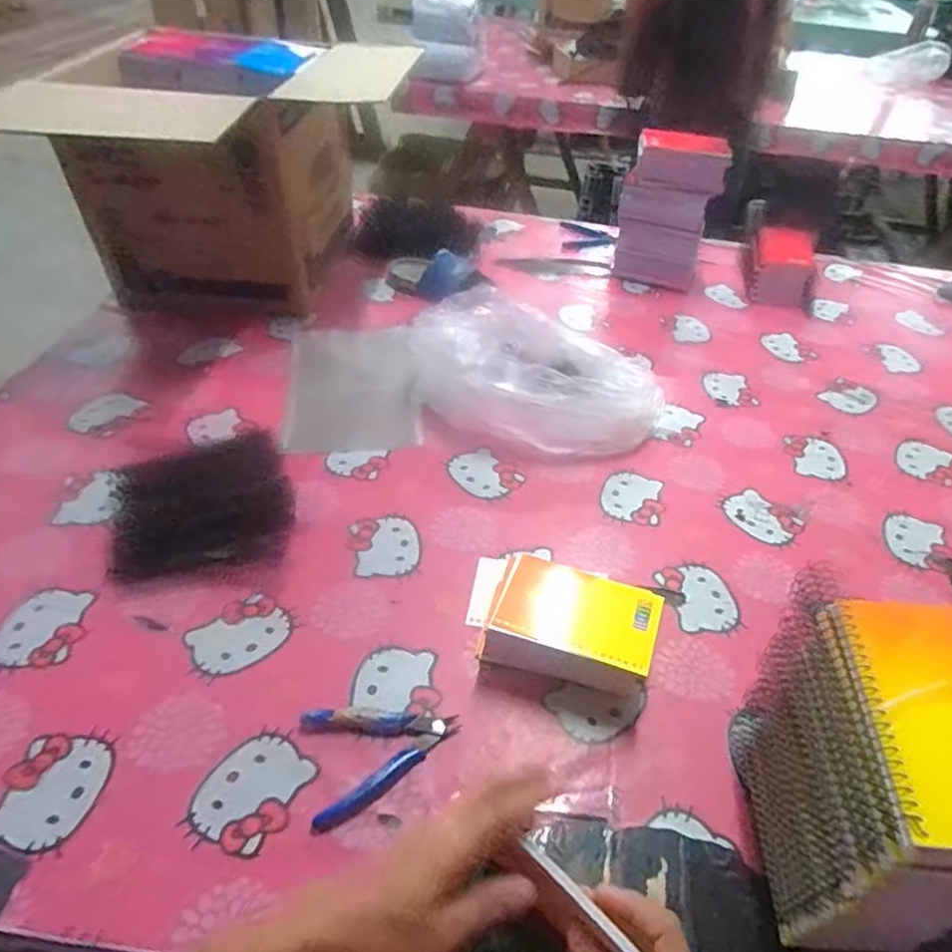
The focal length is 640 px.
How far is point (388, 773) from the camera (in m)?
0.496
